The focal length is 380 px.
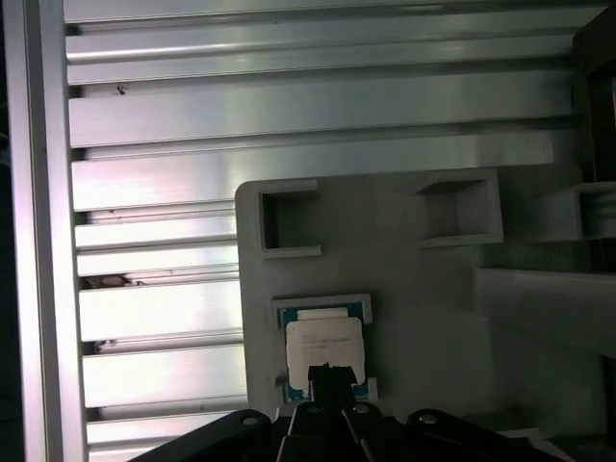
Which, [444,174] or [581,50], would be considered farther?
[581,50]

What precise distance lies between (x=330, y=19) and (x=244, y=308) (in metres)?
0.19

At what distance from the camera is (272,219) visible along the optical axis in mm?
215

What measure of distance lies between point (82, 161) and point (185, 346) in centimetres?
13.1

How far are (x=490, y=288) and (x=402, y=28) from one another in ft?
0.56

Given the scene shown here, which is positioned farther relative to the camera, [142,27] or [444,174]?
[142,27]

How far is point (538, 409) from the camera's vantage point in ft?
0.75

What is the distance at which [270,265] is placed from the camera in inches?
8.96

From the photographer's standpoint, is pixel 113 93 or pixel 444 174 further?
pixel 113 93

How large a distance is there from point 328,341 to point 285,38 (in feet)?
0.61

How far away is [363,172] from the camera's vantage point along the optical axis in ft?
0.78

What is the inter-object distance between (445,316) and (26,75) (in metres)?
0.30

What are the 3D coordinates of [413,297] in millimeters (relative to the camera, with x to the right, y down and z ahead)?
(64, 37, 229)

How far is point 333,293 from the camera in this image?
0.746ft

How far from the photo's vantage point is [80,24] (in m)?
0.24

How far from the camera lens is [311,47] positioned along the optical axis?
24.0cm

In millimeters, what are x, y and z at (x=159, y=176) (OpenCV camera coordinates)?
(-92, -36, 234)

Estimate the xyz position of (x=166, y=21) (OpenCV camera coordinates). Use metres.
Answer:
(-0.089, -0.135, 0.238)

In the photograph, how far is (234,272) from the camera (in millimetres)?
233

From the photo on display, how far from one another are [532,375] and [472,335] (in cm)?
4.5

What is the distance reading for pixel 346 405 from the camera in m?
0.12
